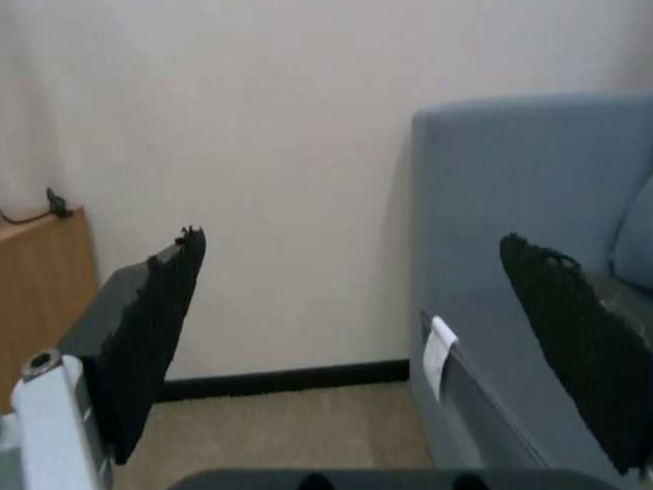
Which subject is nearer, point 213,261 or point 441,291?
point 441,291

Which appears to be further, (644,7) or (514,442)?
(644,7)

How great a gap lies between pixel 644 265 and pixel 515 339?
13.05 inches

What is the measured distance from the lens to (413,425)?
87.1cm

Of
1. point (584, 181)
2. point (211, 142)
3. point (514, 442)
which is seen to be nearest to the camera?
point (514, 442)

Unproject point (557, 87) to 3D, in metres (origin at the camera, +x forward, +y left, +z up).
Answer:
(0.856, -0.564, 0.288)

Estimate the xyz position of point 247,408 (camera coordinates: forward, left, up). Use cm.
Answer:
(94.1, 21.4, -33.1)

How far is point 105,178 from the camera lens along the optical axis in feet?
2.818

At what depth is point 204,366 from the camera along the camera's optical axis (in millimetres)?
965

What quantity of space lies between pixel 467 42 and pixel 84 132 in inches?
36.95

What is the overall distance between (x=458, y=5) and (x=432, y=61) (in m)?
0.106

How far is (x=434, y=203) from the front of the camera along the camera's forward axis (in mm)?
745

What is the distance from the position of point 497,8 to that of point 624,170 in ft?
1.233

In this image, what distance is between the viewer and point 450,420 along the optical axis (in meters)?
0.559

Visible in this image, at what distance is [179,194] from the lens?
87.5 centimetres

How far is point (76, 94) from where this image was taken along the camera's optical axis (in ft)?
2.694

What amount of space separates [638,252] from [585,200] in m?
0.112

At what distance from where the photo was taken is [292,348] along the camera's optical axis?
3.179ft

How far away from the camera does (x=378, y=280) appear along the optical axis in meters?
0.942

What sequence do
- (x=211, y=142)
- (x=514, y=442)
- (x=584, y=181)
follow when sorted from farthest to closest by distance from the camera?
1. (x=211, y=142)
2. (x=584, y=181)
3. (x=514, y=442)

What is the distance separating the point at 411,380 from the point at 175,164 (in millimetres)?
743

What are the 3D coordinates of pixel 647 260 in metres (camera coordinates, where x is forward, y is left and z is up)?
(0.646, -0.586, -0.021)

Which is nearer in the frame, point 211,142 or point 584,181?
point 584,181
